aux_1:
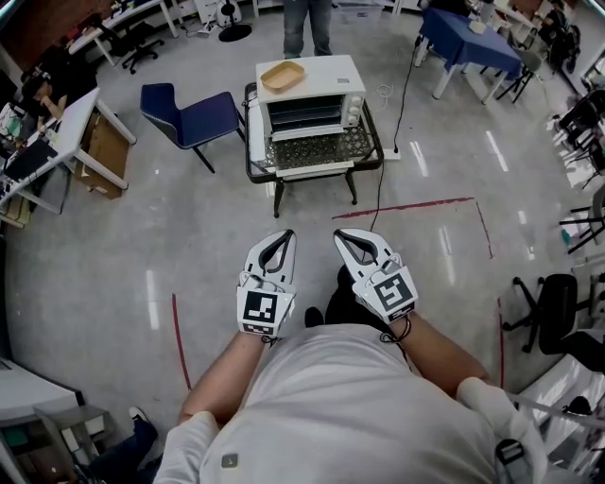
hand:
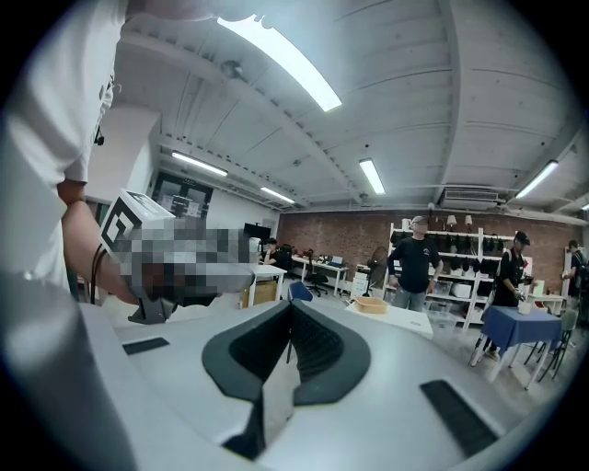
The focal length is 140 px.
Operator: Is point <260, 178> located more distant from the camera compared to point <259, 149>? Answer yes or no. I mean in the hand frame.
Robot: Yes
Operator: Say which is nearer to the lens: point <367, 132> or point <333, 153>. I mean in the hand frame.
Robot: Point <367, 132>
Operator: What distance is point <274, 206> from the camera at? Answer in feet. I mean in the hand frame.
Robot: 19.3ft
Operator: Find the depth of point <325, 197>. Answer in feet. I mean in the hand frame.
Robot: 15.4ft
